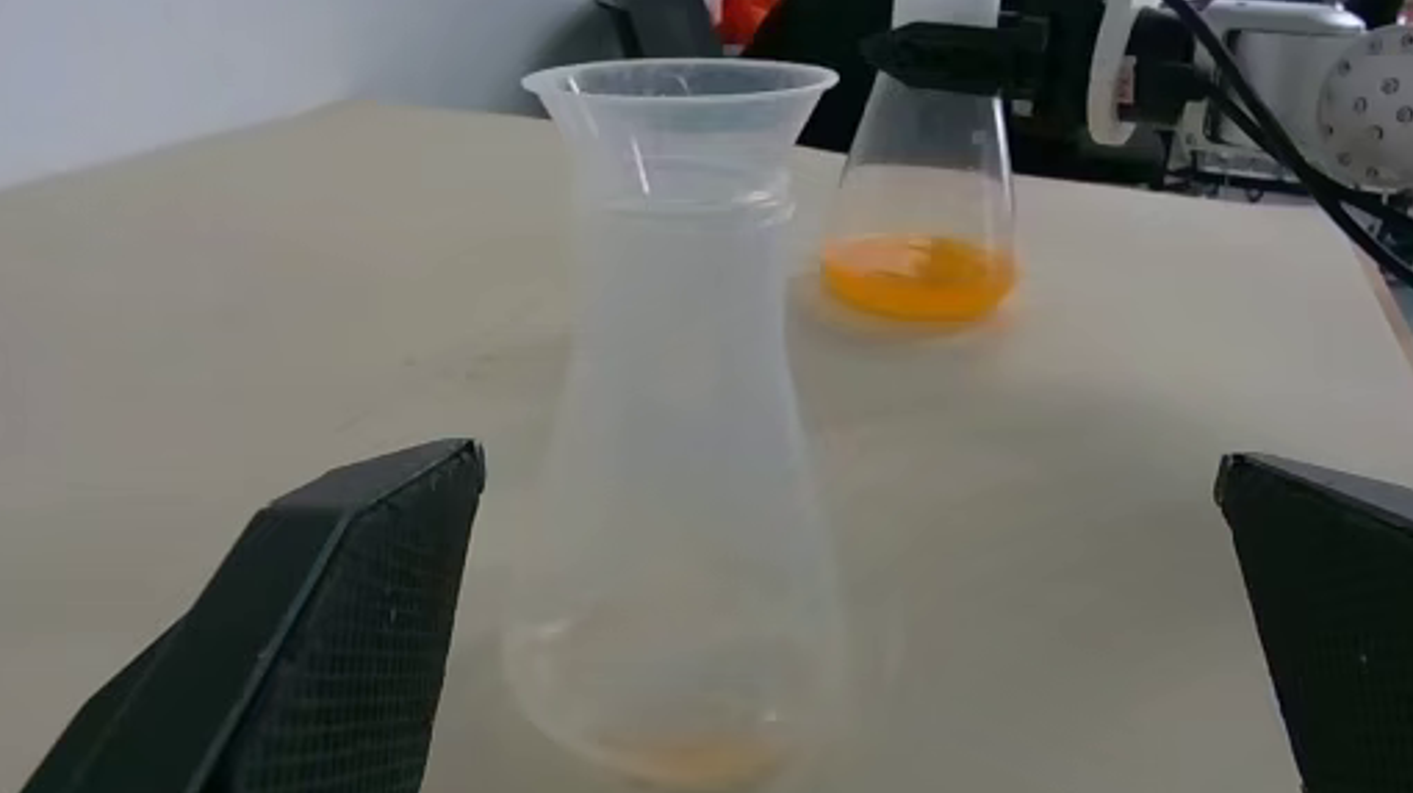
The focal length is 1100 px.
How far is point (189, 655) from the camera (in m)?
0.063
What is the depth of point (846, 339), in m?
0.466
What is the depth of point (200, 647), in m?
0.063
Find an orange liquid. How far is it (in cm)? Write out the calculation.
Pixel: (915, 278)
Edges: (824, 278), (1015, 278)
Span in the image = 1015 - 824 = 191 px
Real span ≈ 8.2 cm
Depth = focal length × real span / span in the image = 1100 × 8.2 / 191 = 47.2 cm
